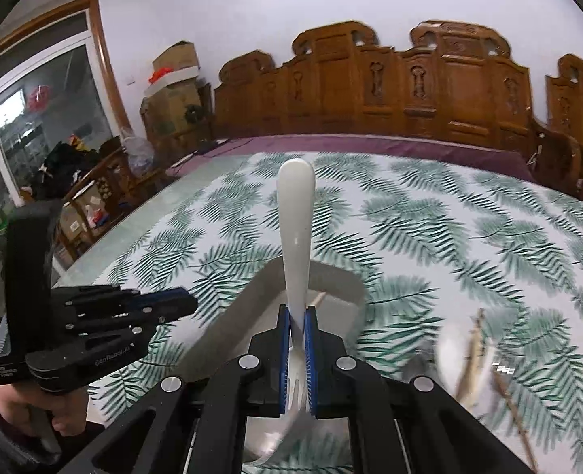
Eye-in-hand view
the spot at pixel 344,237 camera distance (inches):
15.0
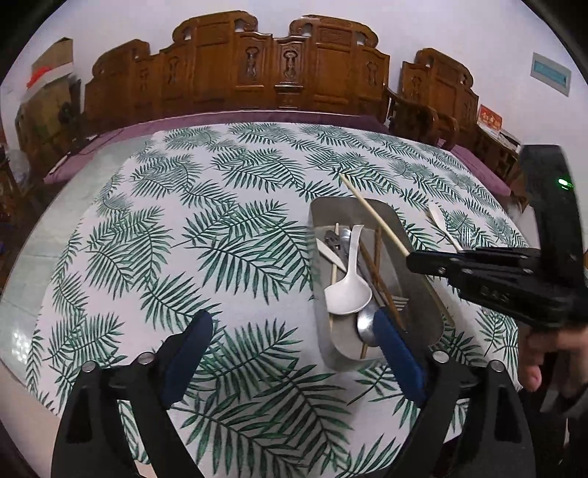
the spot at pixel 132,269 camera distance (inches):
10.1
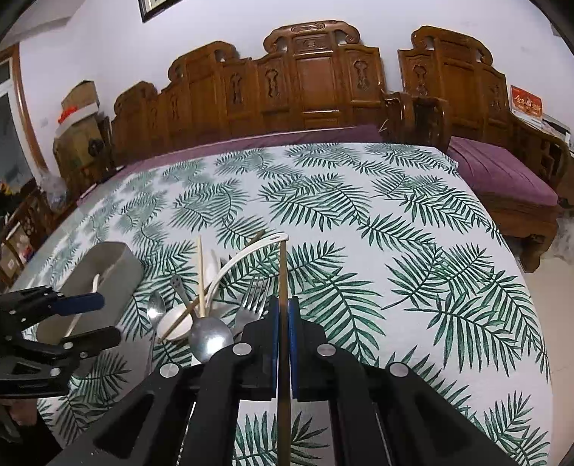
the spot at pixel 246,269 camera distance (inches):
11.1
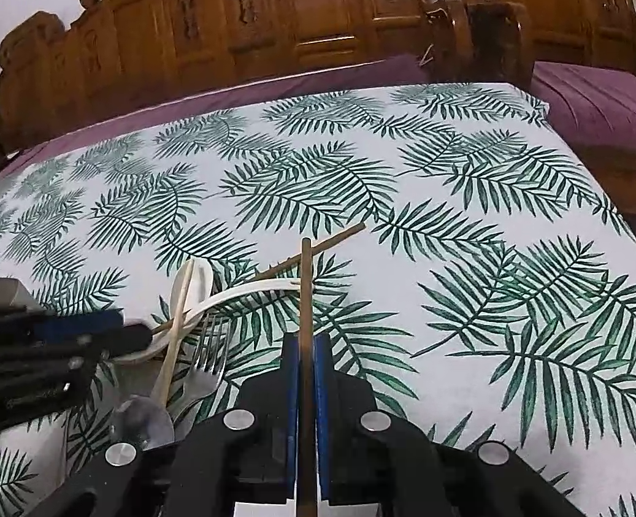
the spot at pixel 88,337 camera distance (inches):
6.4
